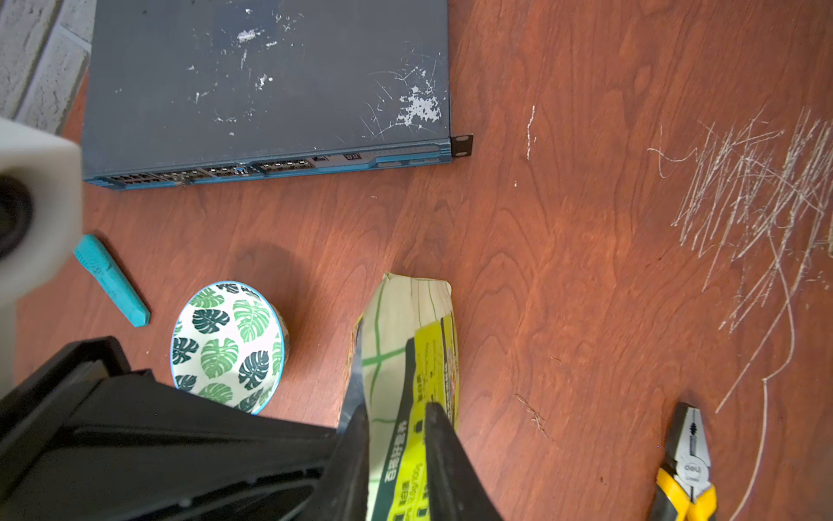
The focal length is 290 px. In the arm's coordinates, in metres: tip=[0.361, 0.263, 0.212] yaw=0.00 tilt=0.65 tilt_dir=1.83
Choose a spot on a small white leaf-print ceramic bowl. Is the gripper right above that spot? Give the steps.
Small white leaf-print ceramic bowl: pixel (230, 341)
Where the gripper would land: (404, 422)
Gap right in the picture ≈ -0.232 m
Gap up in the picture ≈ 0.000 m
Picture right, in the arm's axes = (cos(yaw), sin(yaw)) = (cos(0.00), sin(0.00)) = (1.000, 0.000)
Picture up, in the arm's axes = (-sin(yaw), cos(yaw)) = (0.000, 1.000)
Move = gap right * picture right + gap up * picture up = -0.232 * (1.000, 0.000) + 0.000 * (0.000, 1.000) = (-0.232, 0.000) m
Goal = tip + move = (0.361, 0.263) + (-0.232, 0.000) = (0.129, 0.263) m
Distance to move = sqrt((-0.232)^2 + 0.000^2) = 0.232 m
Lined up (within 0.02 m)? 0.232 >= 0.02, so no
